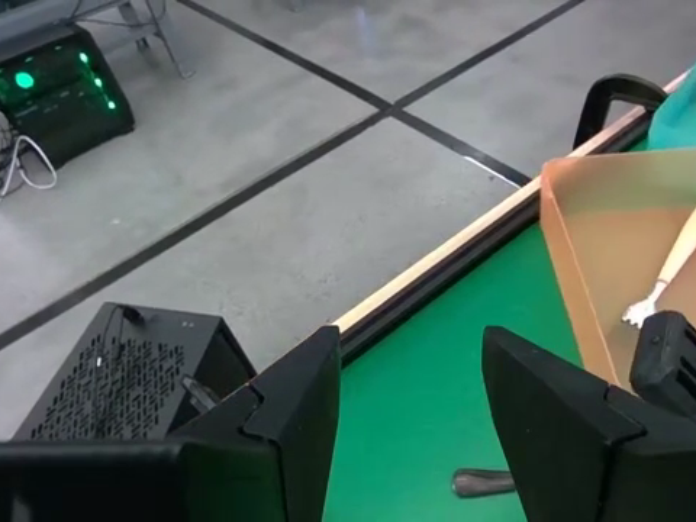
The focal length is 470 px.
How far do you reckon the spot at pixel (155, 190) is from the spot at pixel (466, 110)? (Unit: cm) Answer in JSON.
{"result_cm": 141.0}
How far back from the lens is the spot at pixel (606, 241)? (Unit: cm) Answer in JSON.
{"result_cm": 45.4}
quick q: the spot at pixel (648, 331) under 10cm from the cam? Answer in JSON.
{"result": false}
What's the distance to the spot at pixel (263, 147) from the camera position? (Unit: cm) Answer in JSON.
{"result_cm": 213.6}
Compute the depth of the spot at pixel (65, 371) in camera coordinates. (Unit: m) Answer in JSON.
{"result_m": 0.793}
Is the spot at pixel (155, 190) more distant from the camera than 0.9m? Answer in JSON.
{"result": true}
